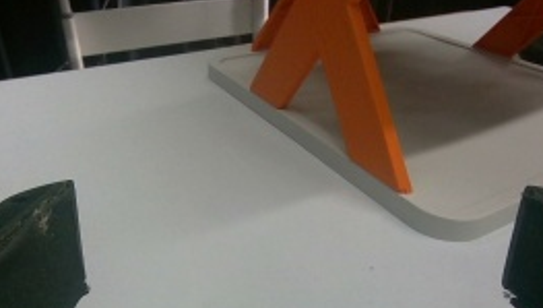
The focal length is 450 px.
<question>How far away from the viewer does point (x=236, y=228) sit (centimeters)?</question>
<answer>20.2 cm from the camera.</answer>
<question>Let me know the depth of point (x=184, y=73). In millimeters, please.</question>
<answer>Estimated at 381 mm.</answer>
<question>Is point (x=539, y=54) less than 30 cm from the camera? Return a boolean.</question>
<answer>False</answer>
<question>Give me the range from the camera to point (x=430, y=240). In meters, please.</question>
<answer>Roughly 0.199 m.</answer>
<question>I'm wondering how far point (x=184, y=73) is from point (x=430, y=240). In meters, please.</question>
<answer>~0.255 m</answer>
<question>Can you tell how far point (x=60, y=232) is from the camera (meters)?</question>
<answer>0.081 m from the camera.</answer>
